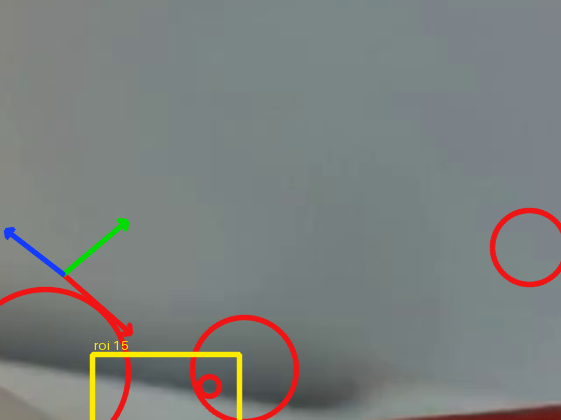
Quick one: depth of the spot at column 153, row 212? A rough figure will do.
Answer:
About 521 mm
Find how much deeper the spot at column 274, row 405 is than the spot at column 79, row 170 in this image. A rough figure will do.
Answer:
About 122 mm
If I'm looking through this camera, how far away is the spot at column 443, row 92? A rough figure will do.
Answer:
About 435 mm
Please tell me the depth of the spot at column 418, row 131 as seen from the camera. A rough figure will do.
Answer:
About 453 mm
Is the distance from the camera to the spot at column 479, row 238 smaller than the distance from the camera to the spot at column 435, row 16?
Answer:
Nope
